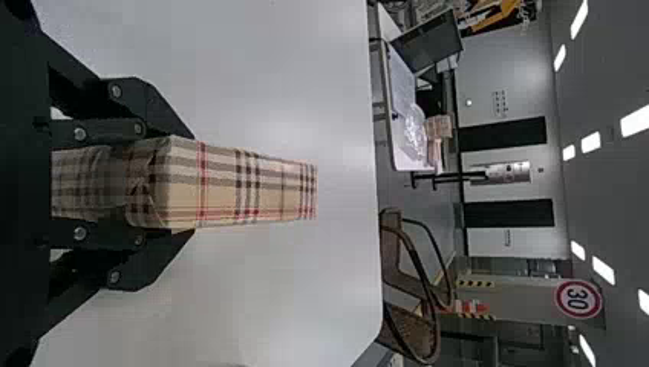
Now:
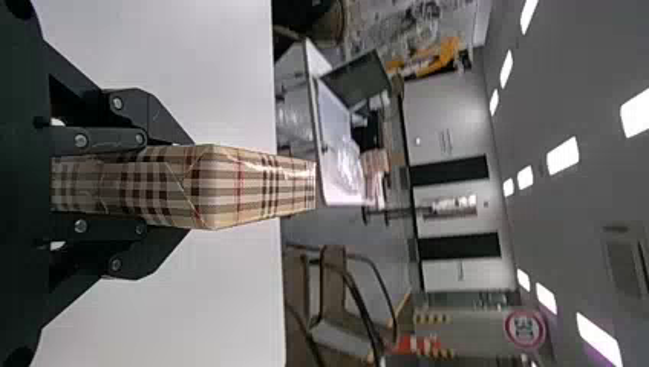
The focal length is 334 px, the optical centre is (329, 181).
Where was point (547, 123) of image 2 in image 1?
[625, 80]
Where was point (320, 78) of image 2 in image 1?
[390, 43]
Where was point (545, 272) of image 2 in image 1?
[604, 247]
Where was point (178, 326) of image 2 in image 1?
[318, 279]
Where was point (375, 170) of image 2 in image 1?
[437, 135]
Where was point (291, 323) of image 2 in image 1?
hidden
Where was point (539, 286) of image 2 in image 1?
[596, 260]
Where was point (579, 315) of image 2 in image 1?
[641, 292]
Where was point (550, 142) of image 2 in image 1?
[628, 104]
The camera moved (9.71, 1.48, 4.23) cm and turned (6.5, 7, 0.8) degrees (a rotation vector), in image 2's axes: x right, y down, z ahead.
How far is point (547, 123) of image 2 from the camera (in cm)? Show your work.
Same point in image 1: (625, 80)
Lens distortion: small
Without the rotation = (625, 80) rotated by (-6.5, -7, -0.8) degrees = (552, 124)
Shift in x = 552 − 547 = 5 px, too small to triangulate
Depth by eye ≈ 497.0 cm
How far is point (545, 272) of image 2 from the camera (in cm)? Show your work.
Same point in image 1: (604, 247)
Lens distortion: small
Without the rotation = (604, 247) rotated by (-6.5, -7, -0.8) degrees = (549, 276)
Shift in x = 549 − 545 = 4 px, too small to triangulate
Depth by eye ≈ 592.3 cm
